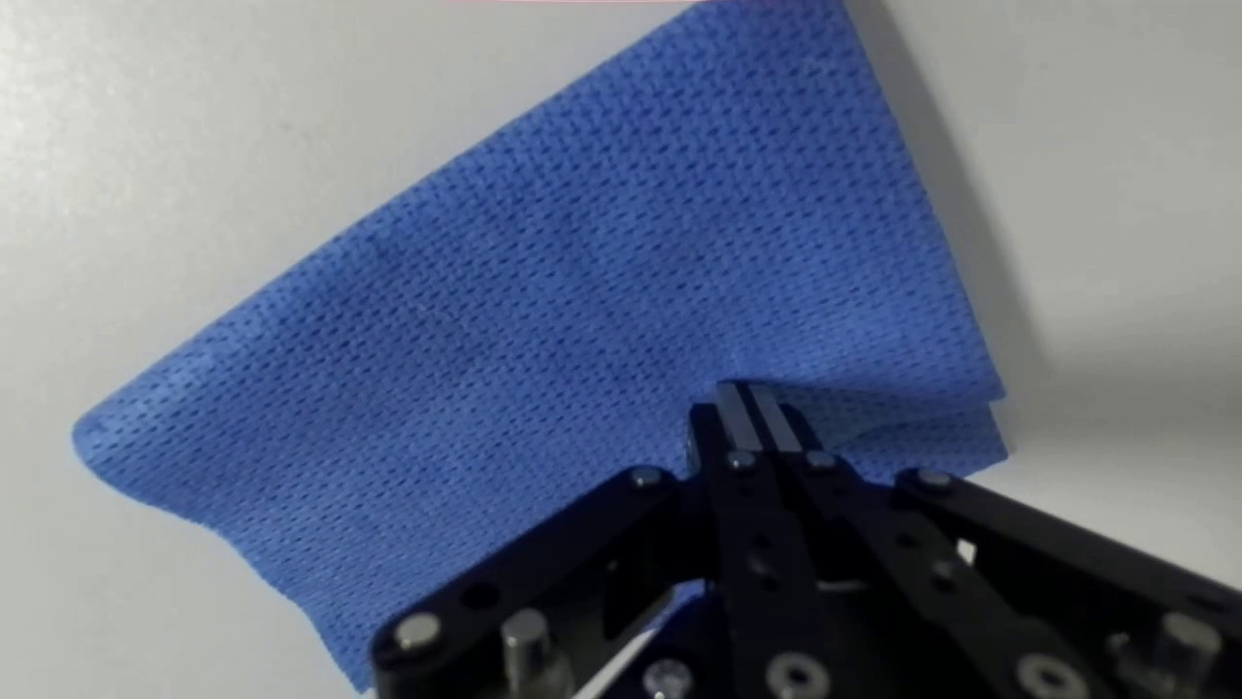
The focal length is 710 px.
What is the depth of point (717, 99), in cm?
14.1
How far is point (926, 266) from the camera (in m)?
0.157
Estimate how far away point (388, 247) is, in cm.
15.0
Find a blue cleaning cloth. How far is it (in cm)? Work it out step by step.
Pixel: (674, 241)
Edge pixels: (149, 502), (927, 202)
Span in the image = √((927 − 149)² + (502 − 202)²) = 834 px
Physical span ≈ 19.0 cm
Distance from the camera = focal length × physical span ÷ span in the image = 710 × 19.0 ÷ 834 = 16.2 cm
